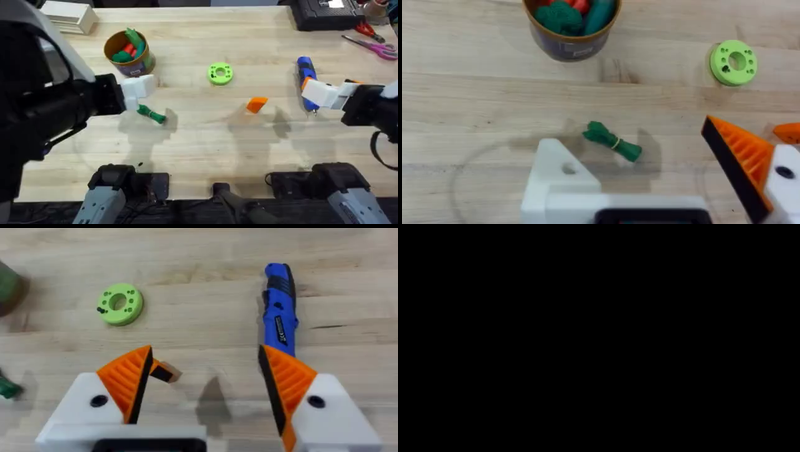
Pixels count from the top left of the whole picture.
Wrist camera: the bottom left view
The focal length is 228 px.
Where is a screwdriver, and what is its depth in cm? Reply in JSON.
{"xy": [280, 309], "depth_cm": 36.7}
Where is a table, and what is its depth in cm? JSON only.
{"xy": [205, 302], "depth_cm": 43.8}
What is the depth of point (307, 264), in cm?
42.6
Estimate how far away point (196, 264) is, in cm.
46.8
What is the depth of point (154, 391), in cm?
40.0
